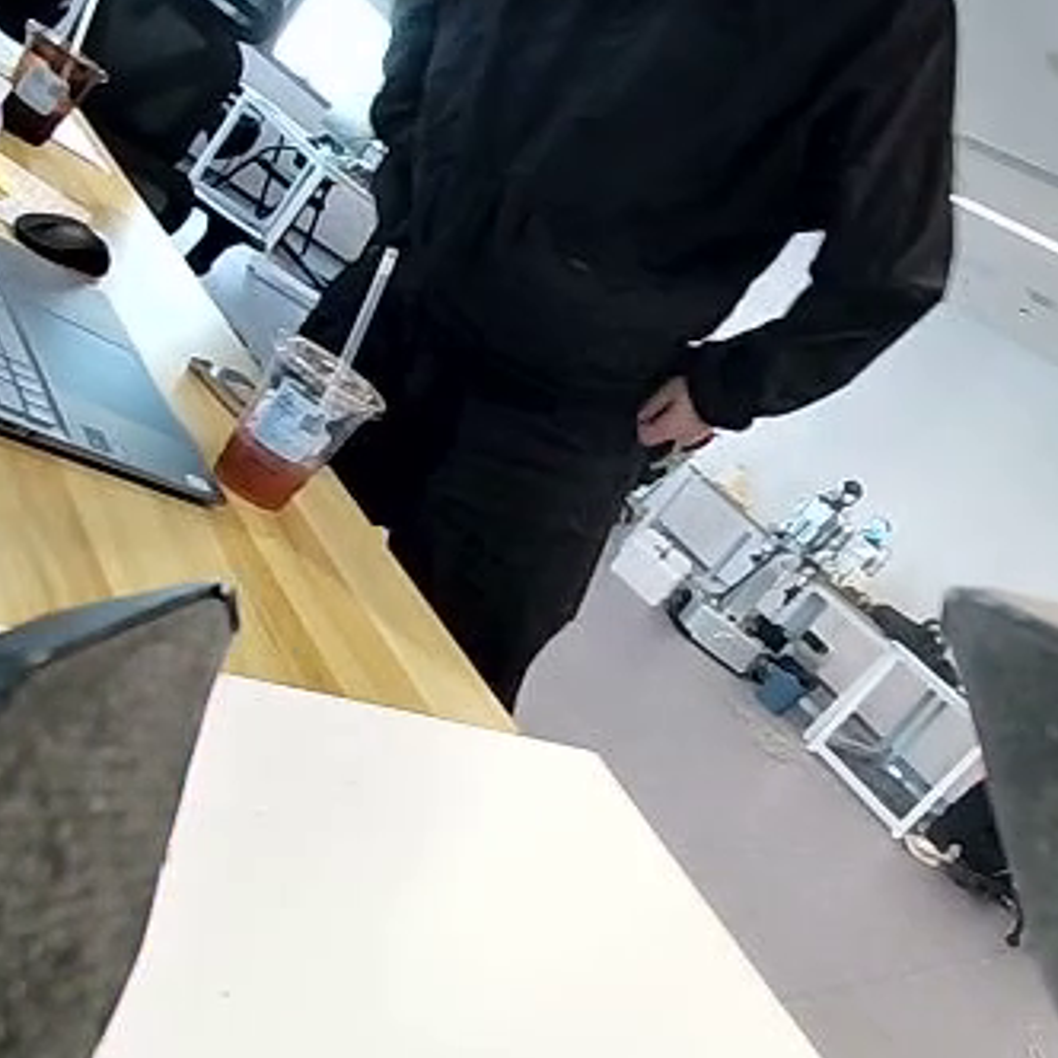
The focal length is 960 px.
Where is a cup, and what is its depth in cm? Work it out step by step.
Pixel: (313, 403)
Edges: (259, 396), (327, 464)
Span in the image = √((327 - 259)² + (464 - 396)²) = 96 px
Actual span ≈ 7.1 cm
Depth = focal length × actual span / span in the image = 960 × 7.1 / 96 = 71.0 cm
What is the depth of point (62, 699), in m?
0.066
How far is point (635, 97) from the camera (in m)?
0.850
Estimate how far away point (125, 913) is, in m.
0.074
